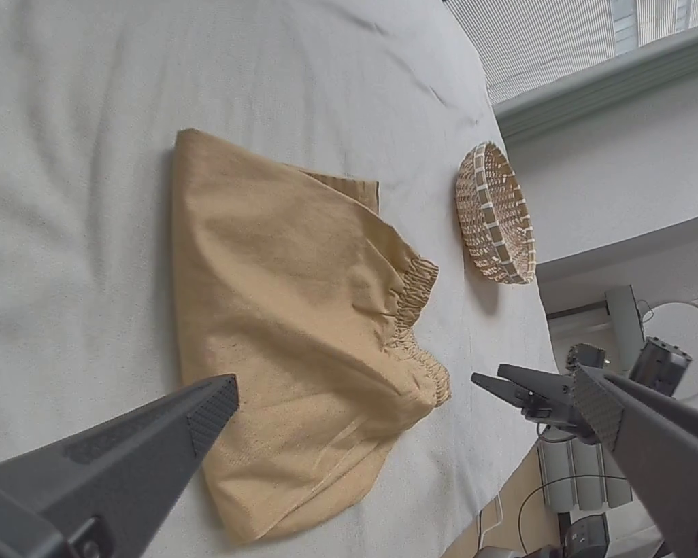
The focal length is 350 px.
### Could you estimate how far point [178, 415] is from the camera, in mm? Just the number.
79

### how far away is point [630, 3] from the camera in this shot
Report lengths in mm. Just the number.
910

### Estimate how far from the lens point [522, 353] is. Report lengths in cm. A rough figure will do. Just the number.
74

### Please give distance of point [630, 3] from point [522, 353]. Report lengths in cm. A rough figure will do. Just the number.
157

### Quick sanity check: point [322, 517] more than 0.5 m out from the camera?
no

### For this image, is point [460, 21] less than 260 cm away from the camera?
yes

